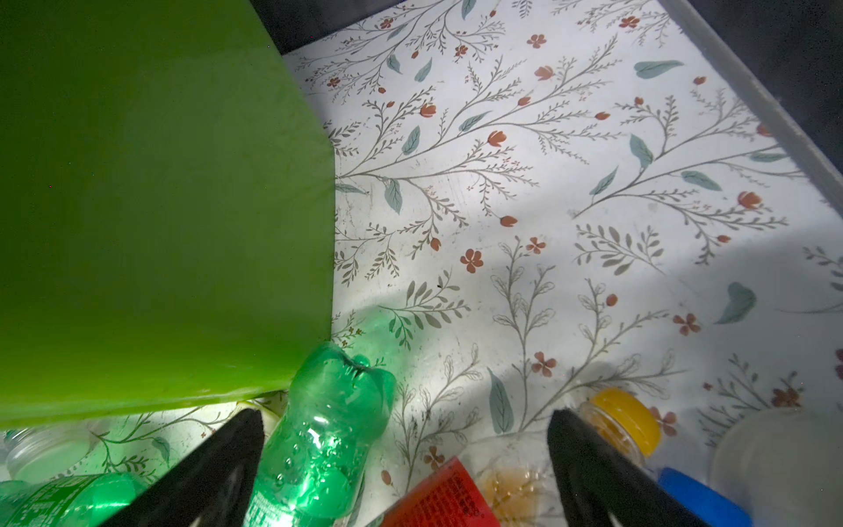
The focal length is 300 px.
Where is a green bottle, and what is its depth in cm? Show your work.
Location: (328, 433)
Edges: (275, 429), (365, 466)
Size in pixels = √((365 - 275)² + (466 - 429)²) = 97 px
Physical size ≈ 5.2 cm
Distance from the camera = focal length × physical size / size in pixels = 300 × 5.2 / 97 = 16.1 cm
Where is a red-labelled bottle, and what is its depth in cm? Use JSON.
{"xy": [442, 497], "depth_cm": 11.9}
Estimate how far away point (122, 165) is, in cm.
9.6
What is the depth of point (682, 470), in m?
0.152
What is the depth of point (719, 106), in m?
0.211
